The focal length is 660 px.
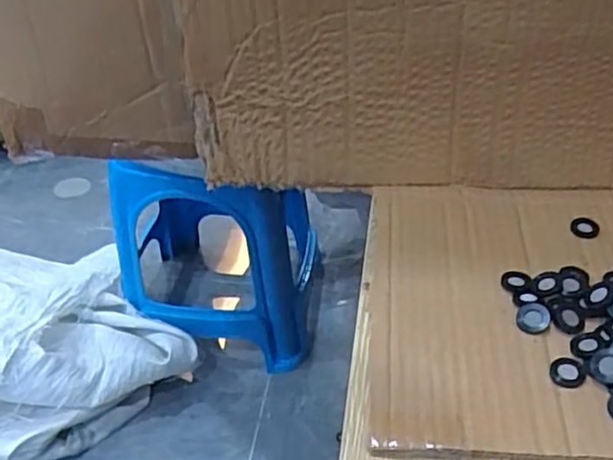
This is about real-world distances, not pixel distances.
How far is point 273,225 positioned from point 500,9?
794mm

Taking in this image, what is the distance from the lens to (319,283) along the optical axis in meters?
1.555

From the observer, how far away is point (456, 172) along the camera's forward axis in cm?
48.6

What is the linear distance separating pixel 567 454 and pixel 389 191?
235 millimetres

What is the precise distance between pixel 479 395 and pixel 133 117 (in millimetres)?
324

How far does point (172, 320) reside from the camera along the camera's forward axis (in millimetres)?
1249

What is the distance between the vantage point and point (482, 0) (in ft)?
1.403

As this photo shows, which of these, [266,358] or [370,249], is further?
[266,358]

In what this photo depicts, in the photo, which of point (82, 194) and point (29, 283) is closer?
point (29, 283)

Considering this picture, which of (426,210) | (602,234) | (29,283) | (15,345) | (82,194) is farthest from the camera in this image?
(82,194)

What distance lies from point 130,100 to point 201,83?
0.062m

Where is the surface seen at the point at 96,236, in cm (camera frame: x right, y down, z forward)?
(-52.3, 2.0, 174.1)

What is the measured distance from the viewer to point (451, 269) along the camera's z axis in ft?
1.377

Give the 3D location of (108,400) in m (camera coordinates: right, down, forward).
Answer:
(-0.335, 0.292, 1.159)

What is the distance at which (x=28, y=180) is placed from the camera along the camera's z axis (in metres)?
1.926

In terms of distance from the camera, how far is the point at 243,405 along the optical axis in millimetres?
1238

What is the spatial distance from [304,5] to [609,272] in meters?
0.257

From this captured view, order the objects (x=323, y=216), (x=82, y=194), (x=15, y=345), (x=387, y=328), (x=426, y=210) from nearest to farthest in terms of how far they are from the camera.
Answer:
(x=387, y=328) < (x=426, y=210) < (x=15, y=345) < (x=323, y=216) < (x=82, y=194)

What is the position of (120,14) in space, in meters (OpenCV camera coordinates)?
(-0.122, -0.142, 0.466)

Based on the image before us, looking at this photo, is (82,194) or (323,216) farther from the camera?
(82,194)

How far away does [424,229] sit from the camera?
17.86 inches

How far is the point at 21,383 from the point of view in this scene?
111.4 centimetres

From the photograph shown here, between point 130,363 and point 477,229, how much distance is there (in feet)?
2.828
